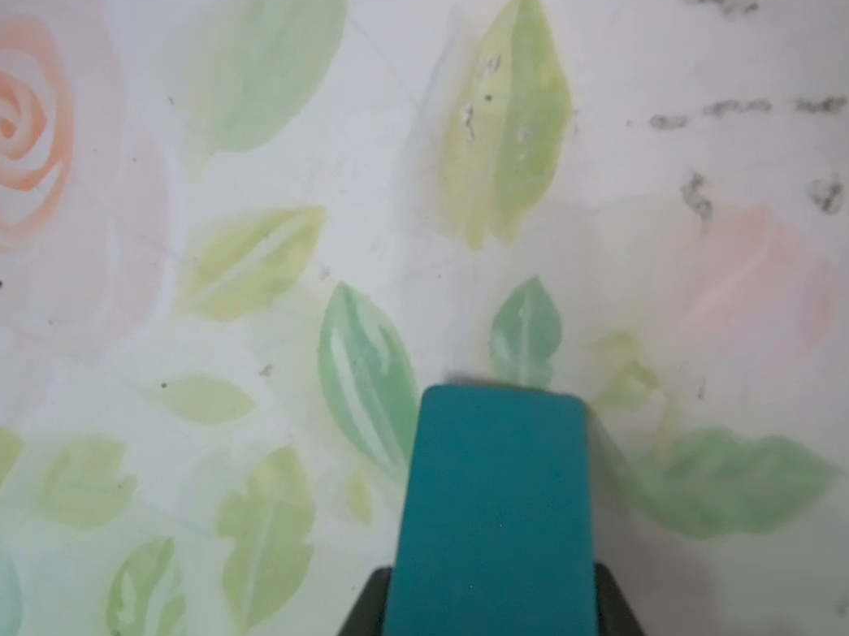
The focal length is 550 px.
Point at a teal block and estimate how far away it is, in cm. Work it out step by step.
Position in the image: (492, 598)
Opposite edges: (398, 543), (593, 561)
Apparent size = √((593 − 398)² + (561 − 543)²) = 196 px
True size ≈ 2.9 cm
Depth = focal length × true size / apparent size = 550 × 2.9 / 196 = 8.1 cm
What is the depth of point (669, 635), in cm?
9.5
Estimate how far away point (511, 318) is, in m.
0.100
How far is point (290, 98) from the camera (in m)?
0.109
